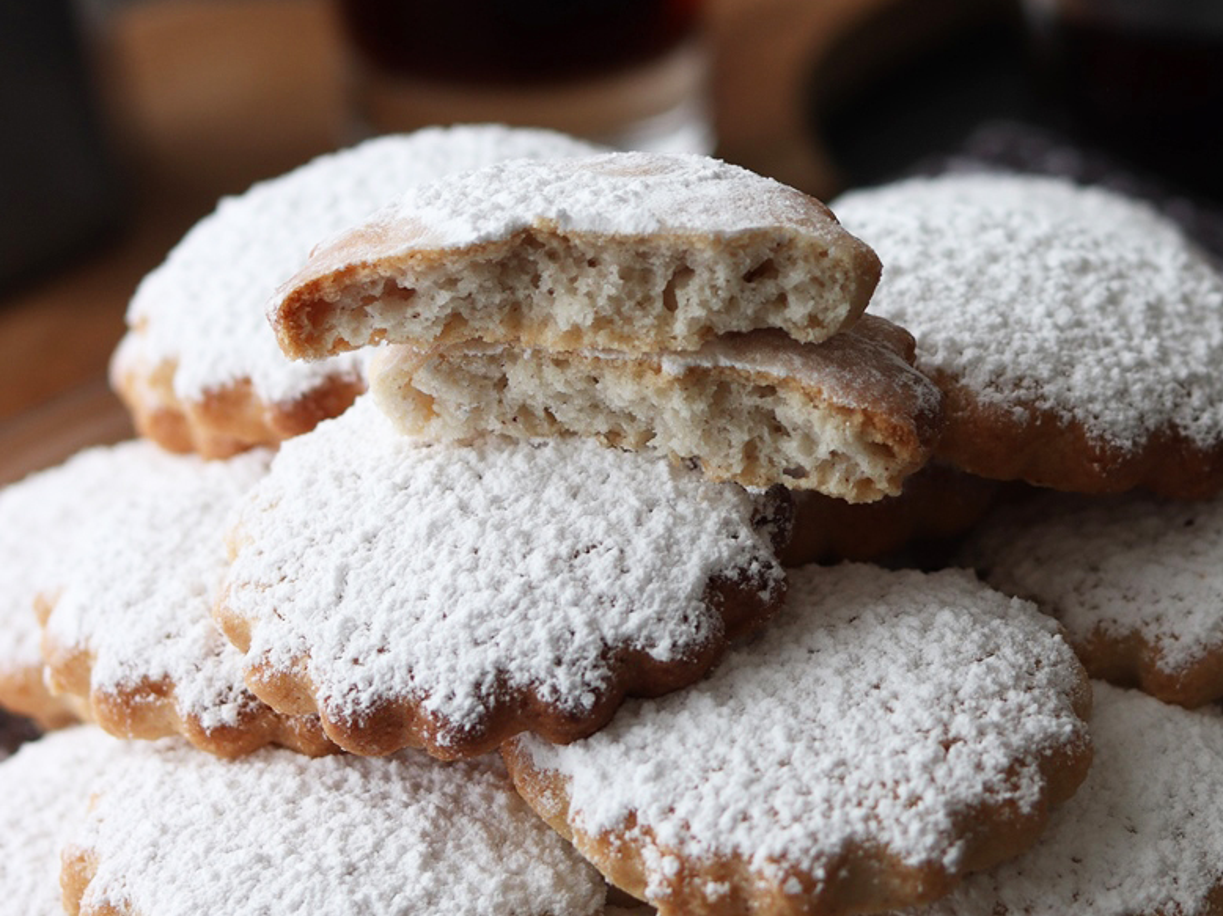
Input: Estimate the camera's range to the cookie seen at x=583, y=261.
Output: 34.1 centimeters
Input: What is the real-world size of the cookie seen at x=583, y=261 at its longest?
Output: 5.5 centimeters
